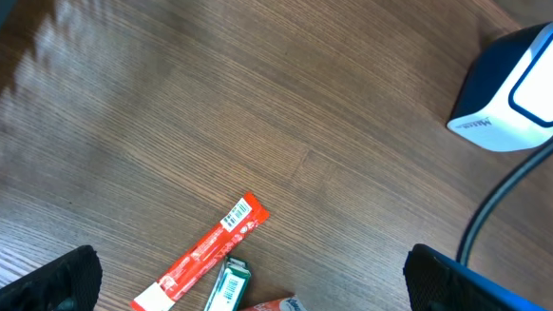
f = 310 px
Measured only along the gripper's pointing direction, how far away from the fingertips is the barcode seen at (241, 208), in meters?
The barcode seen at (241, 208) is 0.184 m ahead.

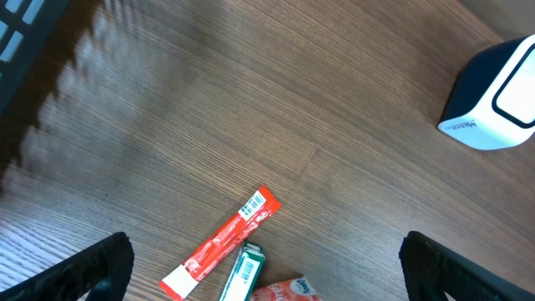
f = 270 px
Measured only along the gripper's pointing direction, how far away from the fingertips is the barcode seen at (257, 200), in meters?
The barcode seen at (257, 200) is 0.184 m ahead.

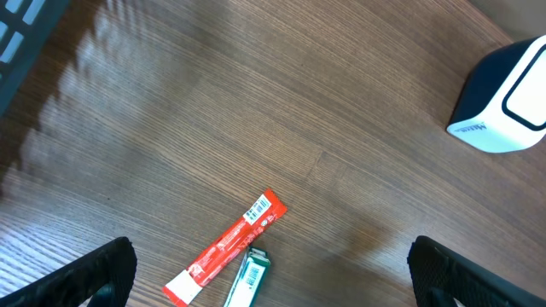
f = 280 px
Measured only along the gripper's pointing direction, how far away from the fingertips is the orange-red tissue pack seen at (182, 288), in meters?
The orange-red tissue pack seen at (182, 288) is 0.132 m ahead.

